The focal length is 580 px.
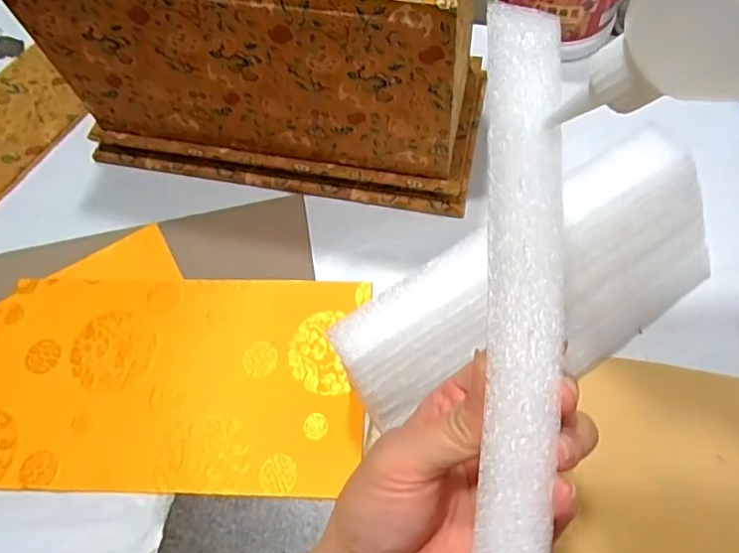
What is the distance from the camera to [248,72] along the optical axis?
1.238 ft

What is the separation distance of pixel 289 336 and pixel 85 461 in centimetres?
15.7

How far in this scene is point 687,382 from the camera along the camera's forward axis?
0.39 meters

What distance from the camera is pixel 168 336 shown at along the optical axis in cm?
45.0

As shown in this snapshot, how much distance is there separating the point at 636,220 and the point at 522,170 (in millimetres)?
200

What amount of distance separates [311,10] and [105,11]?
0.14 metres

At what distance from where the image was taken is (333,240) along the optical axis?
0.47 metres

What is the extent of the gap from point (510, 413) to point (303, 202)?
1.054 feet

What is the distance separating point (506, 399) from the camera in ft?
0.64

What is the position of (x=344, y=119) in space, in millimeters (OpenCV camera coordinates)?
(-17, -112, 401)

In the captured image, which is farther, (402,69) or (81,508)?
(81,508)

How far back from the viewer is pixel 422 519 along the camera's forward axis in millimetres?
226

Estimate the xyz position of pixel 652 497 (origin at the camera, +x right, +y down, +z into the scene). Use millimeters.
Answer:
(177, 136, 369)

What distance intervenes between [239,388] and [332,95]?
0.22 metres

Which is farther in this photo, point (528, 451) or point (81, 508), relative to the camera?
point (81, 508)

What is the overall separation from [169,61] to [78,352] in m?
0.22

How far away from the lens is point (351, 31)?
321 millimetres

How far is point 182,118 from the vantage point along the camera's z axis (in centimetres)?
44.9

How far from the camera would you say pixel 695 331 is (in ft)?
1.34

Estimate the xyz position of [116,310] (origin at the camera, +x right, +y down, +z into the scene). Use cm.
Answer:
(-19.3, 2.3, 45.9)

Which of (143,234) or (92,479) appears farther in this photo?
(143,234)

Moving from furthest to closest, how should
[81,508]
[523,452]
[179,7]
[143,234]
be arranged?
[143,234] > [81,508] > [179,7] > [523,452]

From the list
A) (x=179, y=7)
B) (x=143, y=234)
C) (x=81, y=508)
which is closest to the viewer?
(x=179, y=7)
